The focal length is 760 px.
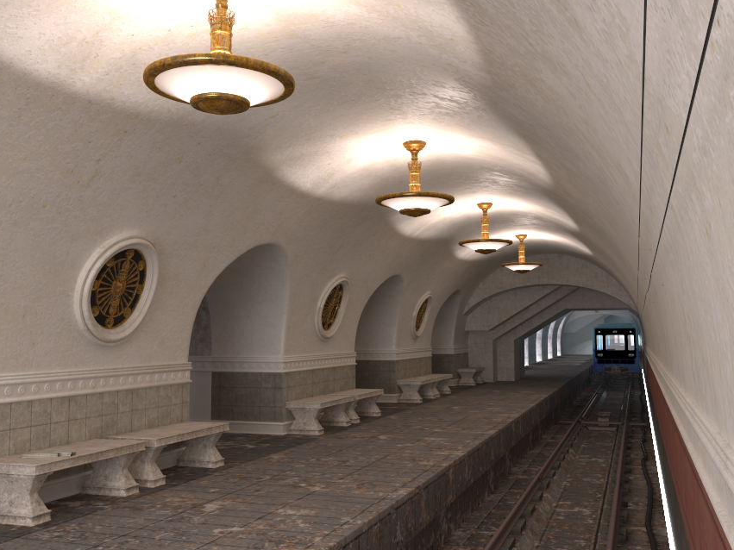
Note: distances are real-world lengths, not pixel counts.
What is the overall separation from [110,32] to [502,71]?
2.89m

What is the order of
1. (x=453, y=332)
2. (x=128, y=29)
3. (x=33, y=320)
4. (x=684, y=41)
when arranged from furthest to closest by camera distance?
(x=453, y=332)
(x=33, y=320)
(x=128, y=29)
(x=684, y=41)

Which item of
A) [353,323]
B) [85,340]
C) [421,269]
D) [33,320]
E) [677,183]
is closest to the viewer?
[677,183]

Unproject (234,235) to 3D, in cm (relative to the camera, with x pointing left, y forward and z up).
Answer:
(169, 977, 50)

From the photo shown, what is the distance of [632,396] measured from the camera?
30.5 metres

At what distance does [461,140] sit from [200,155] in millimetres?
3284

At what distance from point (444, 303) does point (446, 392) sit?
3.62 m

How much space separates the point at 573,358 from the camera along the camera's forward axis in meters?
50.1

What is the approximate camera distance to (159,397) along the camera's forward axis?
29.6 ft

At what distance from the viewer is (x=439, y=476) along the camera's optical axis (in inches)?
346

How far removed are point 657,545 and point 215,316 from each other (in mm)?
7342

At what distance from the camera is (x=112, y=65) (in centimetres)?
604

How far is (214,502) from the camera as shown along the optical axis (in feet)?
23.7

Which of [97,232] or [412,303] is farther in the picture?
[412,303]

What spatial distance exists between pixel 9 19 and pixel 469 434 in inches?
356

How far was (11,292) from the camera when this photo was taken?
268 inches

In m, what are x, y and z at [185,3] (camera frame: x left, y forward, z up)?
(1.32, 5.55, 1.98)

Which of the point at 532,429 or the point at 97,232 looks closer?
the point at 97,232

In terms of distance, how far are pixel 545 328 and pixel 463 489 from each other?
127 feet

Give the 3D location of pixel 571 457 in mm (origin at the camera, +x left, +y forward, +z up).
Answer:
(-4402, 16459, -3925)

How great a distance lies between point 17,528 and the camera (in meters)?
6.27

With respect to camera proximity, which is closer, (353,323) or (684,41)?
(684,41)

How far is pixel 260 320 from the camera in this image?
40.4 ft
